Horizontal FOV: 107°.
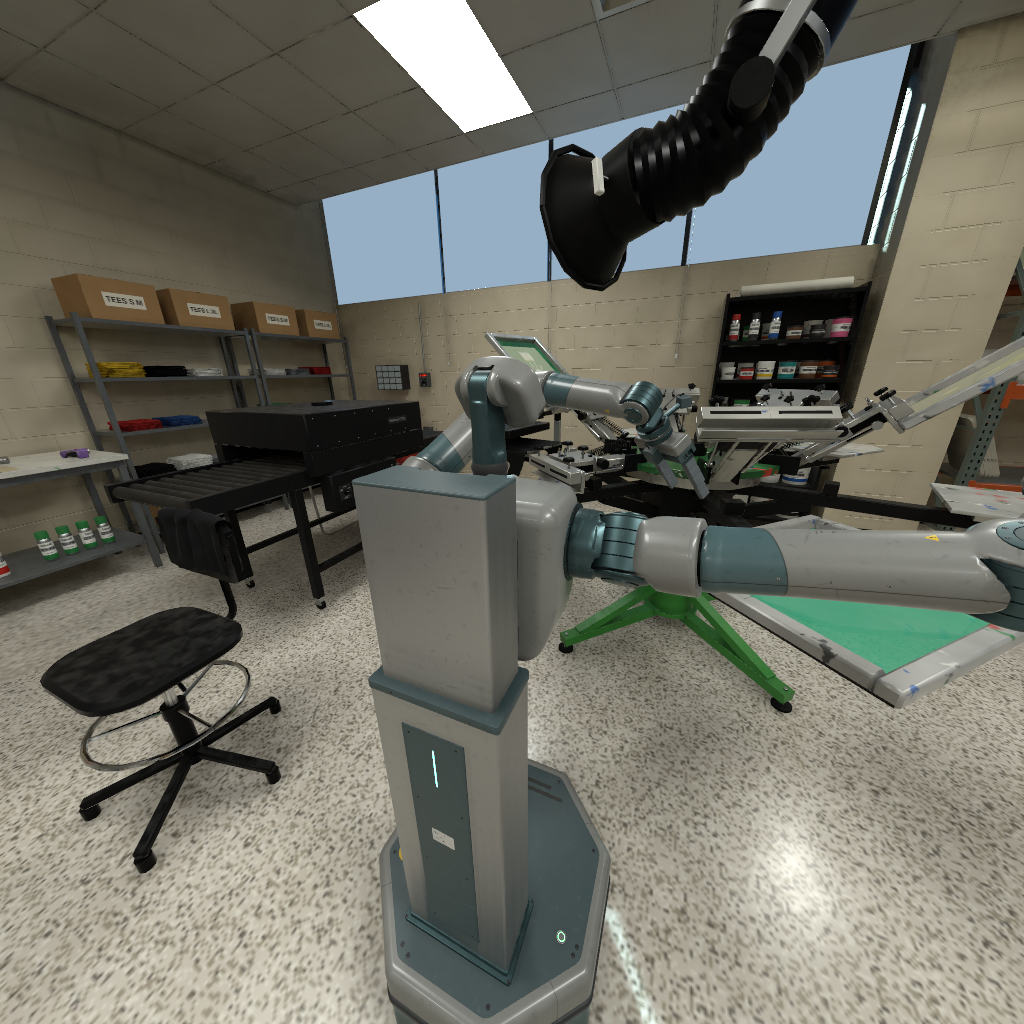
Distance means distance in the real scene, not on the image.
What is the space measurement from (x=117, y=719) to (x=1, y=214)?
3498 mm

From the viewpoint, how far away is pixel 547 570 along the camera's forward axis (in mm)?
581

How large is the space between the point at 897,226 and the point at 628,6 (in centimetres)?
228.5

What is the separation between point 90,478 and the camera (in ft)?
9.98

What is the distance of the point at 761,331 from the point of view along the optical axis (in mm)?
3320

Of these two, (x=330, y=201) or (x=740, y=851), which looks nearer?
(x=740, y=851)

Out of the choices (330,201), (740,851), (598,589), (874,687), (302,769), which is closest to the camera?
(874,687)

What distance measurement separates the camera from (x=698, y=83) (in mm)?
2636

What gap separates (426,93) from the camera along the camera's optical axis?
2.69 metres

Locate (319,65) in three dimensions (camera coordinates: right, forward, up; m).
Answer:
(-1.227, 2.420, 2.845)

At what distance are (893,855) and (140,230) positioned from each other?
19.204 ft

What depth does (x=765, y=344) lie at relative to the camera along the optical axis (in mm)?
3139

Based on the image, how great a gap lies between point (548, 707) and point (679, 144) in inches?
72.53

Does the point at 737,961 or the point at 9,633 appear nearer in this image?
the point at 737,961

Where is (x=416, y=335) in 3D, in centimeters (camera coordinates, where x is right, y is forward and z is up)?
(-117.7, 468.1, 217.5)

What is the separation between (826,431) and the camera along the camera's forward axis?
1147mm

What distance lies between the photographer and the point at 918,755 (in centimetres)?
144.9

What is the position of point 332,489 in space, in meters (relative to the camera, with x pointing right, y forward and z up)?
(-1.064, 2.252, 0.133)

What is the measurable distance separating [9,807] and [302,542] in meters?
1.36

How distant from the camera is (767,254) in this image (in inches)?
125.55

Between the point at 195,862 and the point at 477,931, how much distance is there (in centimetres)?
103.6

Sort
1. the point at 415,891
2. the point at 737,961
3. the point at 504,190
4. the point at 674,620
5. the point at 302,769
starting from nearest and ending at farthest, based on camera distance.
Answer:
the point at 415,891
the point at 737,961
the point at 302,769
the point at 674,620
the point at 504,190

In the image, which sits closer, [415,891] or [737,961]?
[415,891]
